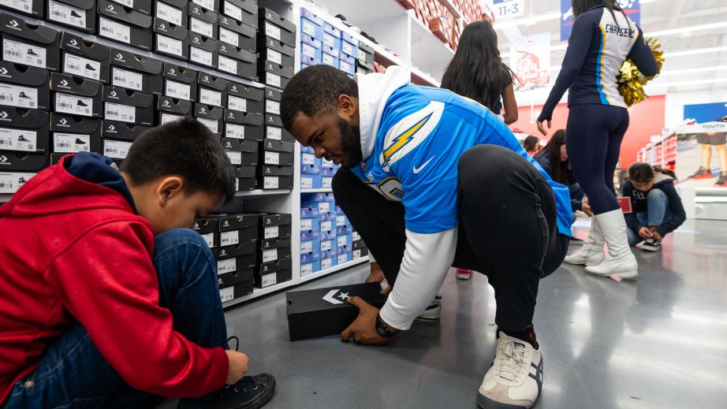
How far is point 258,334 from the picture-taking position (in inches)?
52.9

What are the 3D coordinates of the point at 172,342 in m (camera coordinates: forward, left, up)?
(0.63, 0.28, -0.20)

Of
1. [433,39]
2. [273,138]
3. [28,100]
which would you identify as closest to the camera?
[28,100]

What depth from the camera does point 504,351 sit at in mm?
972

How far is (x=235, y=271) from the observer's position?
1.66 meters

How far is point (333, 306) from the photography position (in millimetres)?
1296

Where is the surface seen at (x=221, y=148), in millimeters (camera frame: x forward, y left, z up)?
(880, 283, 109)

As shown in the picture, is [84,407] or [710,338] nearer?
[84,407]

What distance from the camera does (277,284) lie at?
6.15 ft

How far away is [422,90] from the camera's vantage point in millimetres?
1041

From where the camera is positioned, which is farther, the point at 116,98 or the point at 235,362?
the point at 116,98

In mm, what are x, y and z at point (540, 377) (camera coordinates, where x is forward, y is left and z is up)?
(943, -388, -382)

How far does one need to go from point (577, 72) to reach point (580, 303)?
1065 millimetres

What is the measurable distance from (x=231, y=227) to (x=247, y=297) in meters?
0.29

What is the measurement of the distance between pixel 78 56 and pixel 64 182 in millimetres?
719

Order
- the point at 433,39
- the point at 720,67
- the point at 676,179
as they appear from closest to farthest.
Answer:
the point at 433,39 → the point at 676,179 → the point at 720,67

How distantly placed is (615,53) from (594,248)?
3.34 feet

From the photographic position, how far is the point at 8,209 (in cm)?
64

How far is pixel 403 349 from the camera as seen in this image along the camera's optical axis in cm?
120

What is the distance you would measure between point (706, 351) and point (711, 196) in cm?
721

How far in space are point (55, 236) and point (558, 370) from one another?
1080mm

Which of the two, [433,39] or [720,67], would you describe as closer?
[433,39]

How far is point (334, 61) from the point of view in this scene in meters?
2.32
